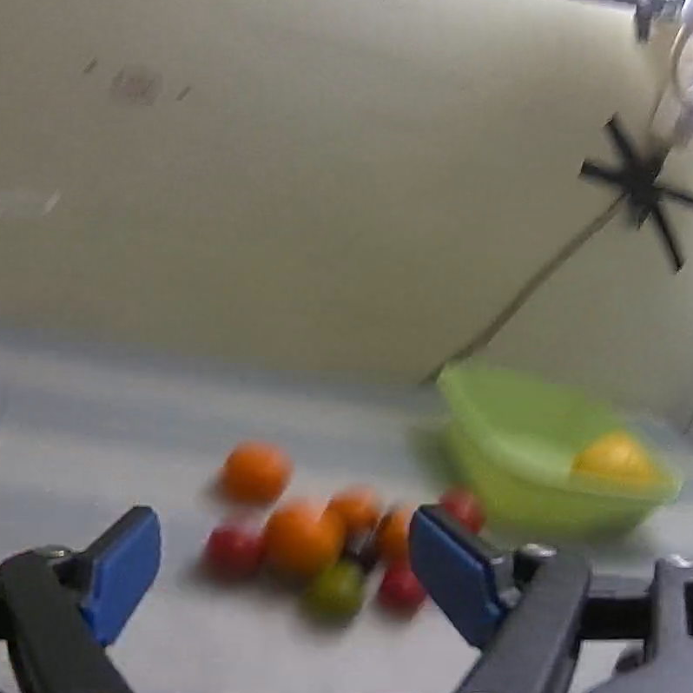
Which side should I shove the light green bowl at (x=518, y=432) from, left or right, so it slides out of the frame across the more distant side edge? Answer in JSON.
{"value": "right"}
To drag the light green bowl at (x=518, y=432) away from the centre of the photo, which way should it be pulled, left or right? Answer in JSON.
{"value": "right"}
